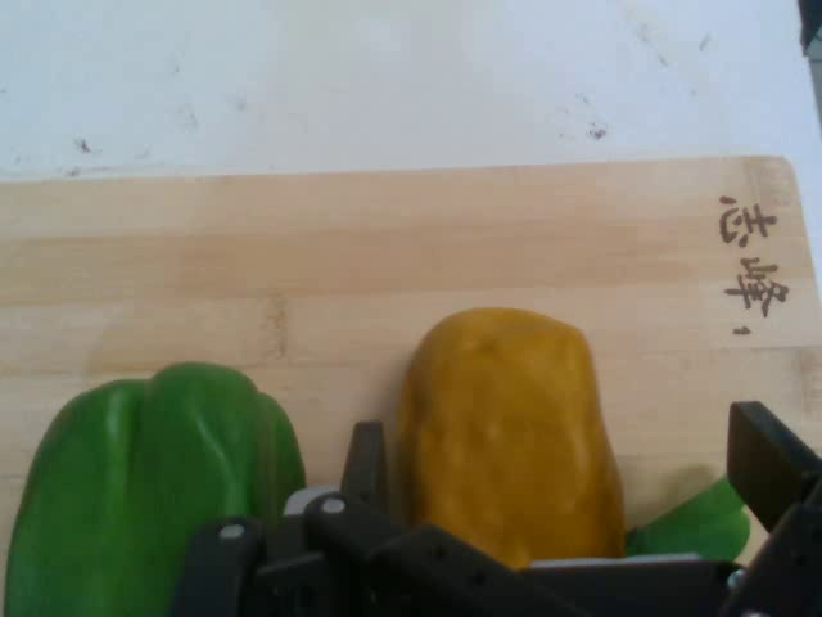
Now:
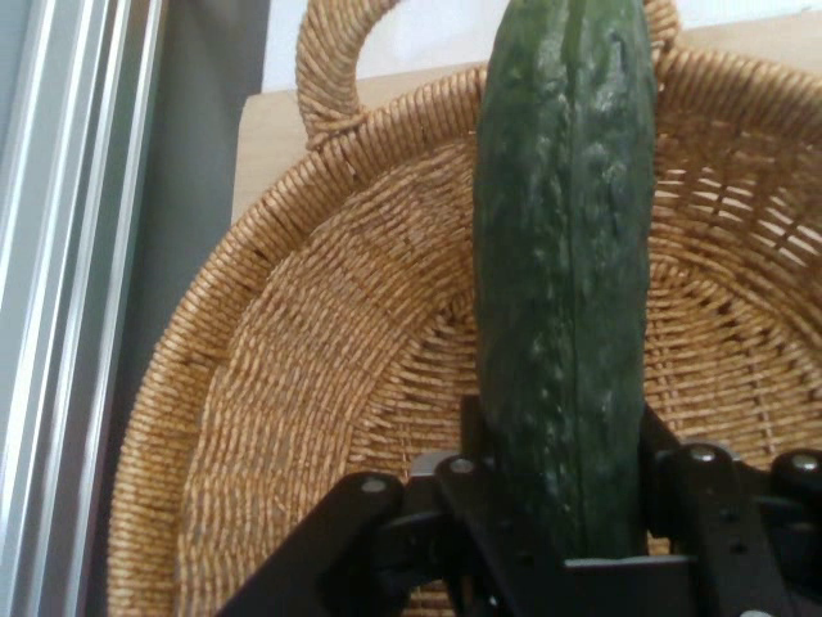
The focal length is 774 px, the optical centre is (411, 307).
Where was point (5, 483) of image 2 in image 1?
out of view
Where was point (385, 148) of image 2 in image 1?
out of view
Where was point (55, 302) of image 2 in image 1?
out of view
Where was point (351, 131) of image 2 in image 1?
out of view
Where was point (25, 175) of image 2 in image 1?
out of view
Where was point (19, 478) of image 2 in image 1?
out of view
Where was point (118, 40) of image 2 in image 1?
out of view
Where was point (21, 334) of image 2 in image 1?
out of view
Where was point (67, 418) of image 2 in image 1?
out of view
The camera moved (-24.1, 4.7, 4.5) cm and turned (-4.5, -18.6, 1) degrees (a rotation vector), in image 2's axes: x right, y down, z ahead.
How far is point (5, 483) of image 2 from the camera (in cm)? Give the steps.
Match in image 1: out of view, so can't triangulate
Estimated depth ~ 39.6 cm
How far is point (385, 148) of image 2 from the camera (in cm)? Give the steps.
Match in image 1: out of view, so can't triangulate
Estimated depth ~ 24.7 cm
